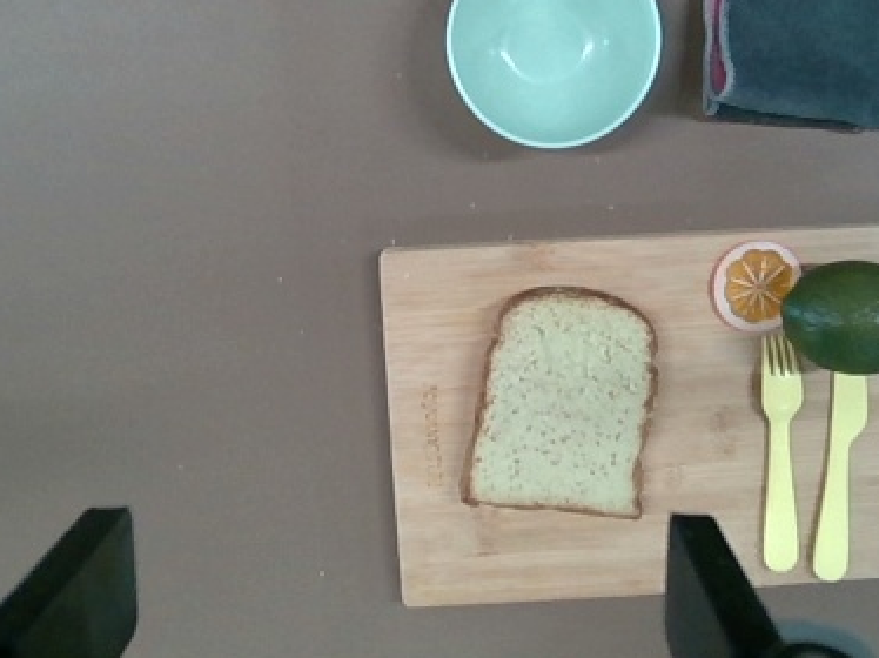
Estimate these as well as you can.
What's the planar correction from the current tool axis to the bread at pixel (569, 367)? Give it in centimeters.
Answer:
right by 7.7, down by 8.5
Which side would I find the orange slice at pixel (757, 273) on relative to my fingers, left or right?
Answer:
right
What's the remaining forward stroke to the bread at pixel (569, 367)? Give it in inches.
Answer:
15.3
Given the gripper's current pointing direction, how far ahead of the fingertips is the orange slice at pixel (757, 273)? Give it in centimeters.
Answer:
40.1
